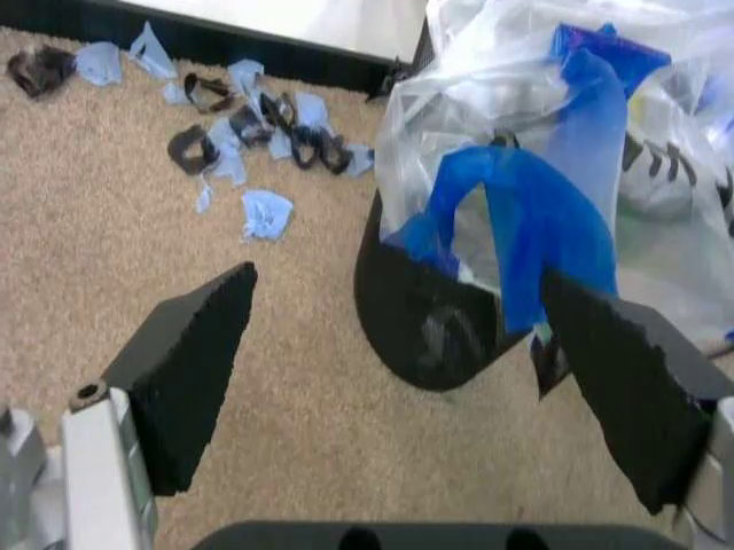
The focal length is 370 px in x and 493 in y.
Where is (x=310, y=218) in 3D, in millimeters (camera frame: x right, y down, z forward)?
(-72, -57, 486)

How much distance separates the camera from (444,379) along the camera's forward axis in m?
0.438

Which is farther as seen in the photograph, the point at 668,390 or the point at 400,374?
the point at 400,374

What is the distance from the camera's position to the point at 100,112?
45.3cm

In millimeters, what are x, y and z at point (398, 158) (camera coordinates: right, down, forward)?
(16, -43, 182)

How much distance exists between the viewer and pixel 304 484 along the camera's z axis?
1.181 ft

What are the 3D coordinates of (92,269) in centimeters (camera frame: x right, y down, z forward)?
(-27.9, -0.6, 37.7)

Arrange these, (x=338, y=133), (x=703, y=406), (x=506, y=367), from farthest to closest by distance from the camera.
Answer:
(x=338, y=133)
(x=506, y=367)
(x=703, y=406)

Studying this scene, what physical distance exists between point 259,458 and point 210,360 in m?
0.291

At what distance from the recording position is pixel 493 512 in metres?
0.404

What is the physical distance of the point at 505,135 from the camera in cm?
16.7

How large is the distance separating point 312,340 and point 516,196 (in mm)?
305

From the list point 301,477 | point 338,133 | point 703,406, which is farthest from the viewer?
point 338,133

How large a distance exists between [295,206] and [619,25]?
37.0 cm

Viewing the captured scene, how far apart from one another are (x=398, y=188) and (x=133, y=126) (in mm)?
426

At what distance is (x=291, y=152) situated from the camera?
0.511 meters

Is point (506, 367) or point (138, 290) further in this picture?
point (506, 367)

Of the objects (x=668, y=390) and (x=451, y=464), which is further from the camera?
(x=451, y=464)

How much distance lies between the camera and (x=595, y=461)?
0.471m

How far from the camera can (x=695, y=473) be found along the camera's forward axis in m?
0.077

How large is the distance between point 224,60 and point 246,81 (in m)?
0.039

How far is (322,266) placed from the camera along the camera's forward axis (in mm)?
463

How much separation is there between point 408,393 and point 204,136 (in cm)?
35.5
